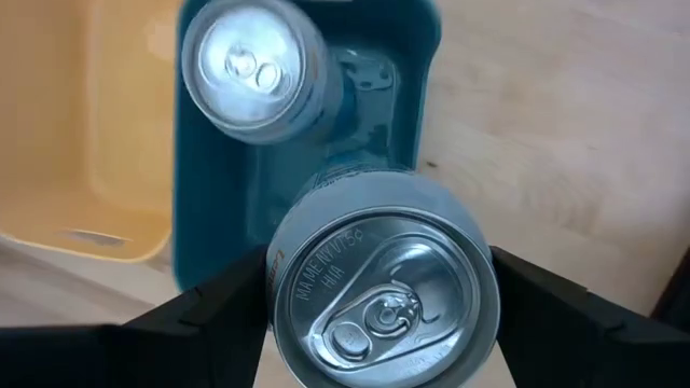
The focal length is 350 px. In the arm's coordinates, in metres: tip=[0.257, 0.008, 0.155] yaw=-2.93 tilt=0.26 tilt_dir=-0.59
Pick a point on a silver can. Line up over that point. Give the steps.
Silver can: at (384, 305)
Where the gripper would land: (379, 256)
Gap right in the picture ≈ 0.003 m
Gap up in the picture ≈ -0.003 m
Picture right, in the arm's axes = (cos(yaw), sin(yaw)) = (cos(-2.93), sin(-2.93)) = (-0.978, -0.210)
Picture up, in the arm's axes = (-sin(yaw), cos(yaw)) = (0.210, -0.978)
Move = gap right × picture right + gap up × picture up = 0.003 × (-0.978, -0.210) + (-0.003) × (0.210, -0.978) = (-0.004, 0.002) m
New position = tip + move = (0.257, 0.008) + (-0.004, 0.002) = (0.253, 0.010) m
Length of the move = √((-0.004)² + 0.002²) = 0.004 m
Already lined up (within 0.02 m)? 0.004 < 0.02, so yes
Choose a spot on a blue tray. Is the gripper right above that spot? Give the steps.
Blue tray: at (240, 181)
Where the gripper would land: (379, 256)
Gap right in the picture ≈ -0.112 m
Gap up in the picture ≈ 0.005 m
Picture right, in the arm's axes = (cos(yaw), sin(yaw)) = (cos(-2.93), sin(-2.93)) = (-0.978, -0.210)
Picture up, in the arm's axes = (-sin(yaw), cos(yaw)) = (0.210, -0.978)
Move = gap right × picture right + gap up × picture up = -0.112 × (-0.978, -0.210) + 0.005 × (0.210, -0.978) = (0.111, 0.019) m
New position = tip + move = (0.257, 0.008) + (0.111, 0.019) = (0.368, 0.027) m
Length of the move = √(0.111² + 0.019²) = 0.113 m
Lined up (within 0.02 m)? 0.113 ≥ 0.02, so no
